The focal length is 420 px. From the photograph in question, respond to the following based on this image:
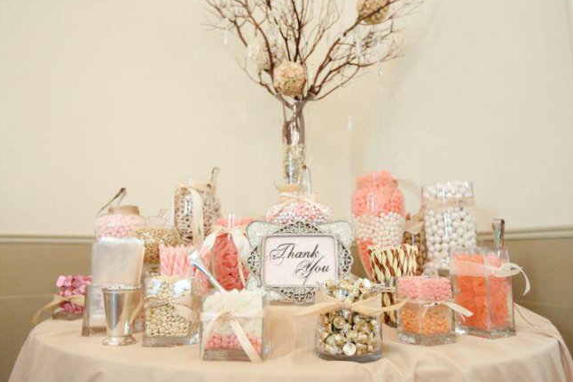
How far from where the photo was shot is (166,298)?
0.84m

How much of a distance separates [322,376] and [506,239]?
1.03 m

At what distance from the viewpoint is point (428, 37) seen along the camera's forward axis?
1835mm

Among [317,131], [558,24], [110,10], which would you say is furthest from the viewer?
[317,131]

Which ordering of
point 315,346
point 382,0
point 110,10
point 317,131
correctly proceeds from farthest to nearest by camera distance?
point 317,131
point 110,10
point 382,0
point 315,346

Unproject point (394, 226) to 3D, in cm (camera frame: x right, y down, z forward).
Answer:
(31, 10, 121)

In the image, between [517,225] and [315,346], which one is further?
[517,225]

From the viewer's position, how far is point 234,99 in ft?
7.37

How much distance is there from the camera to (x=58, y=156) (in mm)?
1790

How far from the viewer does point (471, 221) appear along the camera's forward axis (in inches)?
45.7

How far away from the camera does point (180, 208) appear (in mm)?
1288

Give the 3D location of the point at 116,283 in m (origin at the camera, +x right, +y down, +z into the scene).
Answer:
(-0.41, 0.22, 1.01)

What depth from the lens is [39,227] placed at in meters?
1.73

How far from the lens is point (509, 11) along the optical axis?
4.74 ft

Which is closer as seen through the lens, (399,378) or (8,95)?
(399,378)

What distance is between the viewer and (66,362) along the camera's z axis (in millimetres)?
789

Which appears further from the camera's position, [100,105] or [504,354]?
[100,105]

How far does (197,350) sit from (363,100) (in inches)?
71.7

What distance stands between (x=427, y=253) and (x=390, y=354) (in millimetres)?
527

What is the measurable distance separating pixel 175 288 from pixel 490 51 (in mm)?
1366

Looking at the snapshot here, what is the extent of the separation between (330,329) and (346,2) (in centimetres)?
231

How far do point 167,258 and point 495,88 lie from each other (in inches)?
49.6

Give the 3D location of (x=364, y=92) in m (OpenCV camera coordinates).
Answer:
(0.43, -0.54, 2.30)
